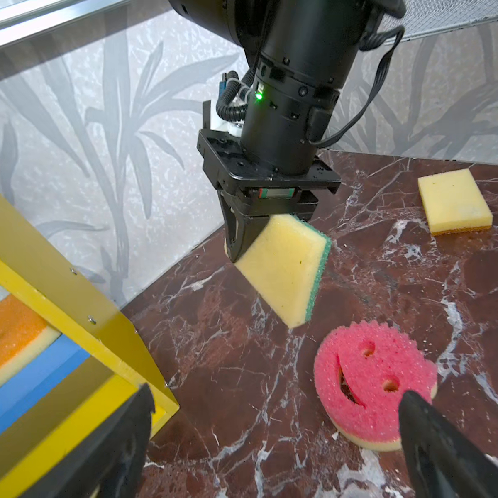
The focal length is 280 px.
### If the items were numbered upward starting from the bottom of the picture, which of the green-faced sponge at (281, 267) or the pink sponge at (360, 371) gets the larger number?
The green-faced sponge.

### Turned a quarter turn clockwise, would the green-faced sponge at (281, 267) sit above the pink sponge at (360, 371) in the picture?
Yes.

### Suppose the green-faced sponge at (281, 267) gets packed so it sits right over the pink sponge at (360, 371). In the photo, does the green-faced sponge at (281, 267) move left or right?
Right.

